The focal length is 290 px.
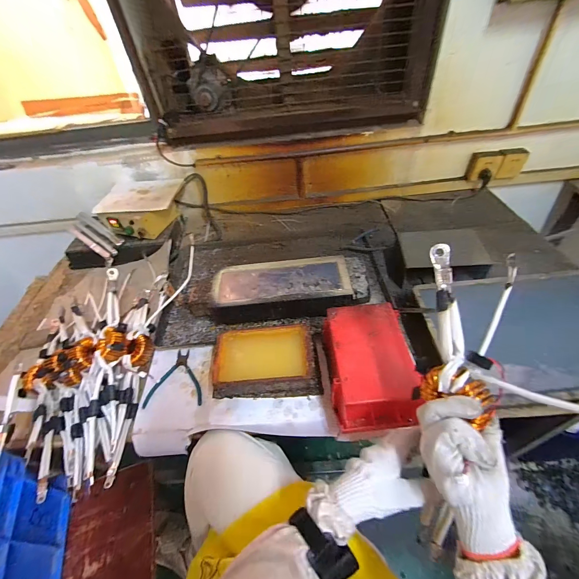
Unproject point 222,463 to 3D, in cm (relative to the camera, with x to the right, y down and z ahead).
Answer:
(-11.7, 30.6, 51.8)

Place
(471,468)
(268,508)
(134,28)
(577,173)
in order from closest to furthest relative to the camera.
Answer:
1. (471,468)
2. (268,508)
3. (134,28)
4. (577,173)

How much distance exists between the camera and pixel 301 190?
3.702ft

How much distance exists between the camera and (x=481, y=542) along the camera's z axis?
282mm

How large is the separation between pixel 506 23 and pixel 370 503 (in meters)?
1.168

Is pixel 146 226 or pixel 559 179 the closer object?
pixel 146 226

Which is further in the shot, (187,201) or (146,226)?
(187,201)

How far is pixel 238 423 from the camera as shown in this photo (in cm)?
59.1

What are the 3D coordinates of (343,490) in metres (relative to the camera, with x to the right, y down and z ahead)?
(0.063, 0.236, 0.346)

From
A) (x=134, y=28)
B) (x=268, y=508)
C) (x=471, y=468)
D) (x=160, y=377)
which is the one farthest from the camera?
(x=134, y=28)

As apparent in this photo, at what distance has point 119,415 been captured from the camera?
0.611m

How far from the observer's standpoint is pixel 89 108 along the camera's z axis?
3.389 feet

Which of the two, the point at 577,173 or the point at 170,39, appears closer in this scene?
the point at 170,39

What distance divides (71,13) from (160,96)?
292 mm

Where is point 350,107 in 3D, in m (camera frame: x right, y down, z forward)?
(0.203, -0.603, 0.975)

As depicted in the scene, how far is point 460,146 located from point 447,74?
246 mm

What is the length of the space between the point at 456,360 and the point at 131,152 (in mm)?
1233

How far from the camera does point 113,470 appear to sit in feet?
1.872

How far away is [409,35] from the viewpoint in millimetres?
837

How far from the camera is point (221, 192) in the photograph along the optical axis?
43.40 inches

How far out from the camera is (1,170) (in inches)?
41.81

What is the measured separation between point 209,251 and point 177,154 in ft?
1.194

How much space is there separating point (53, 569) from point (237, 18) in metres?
1.354
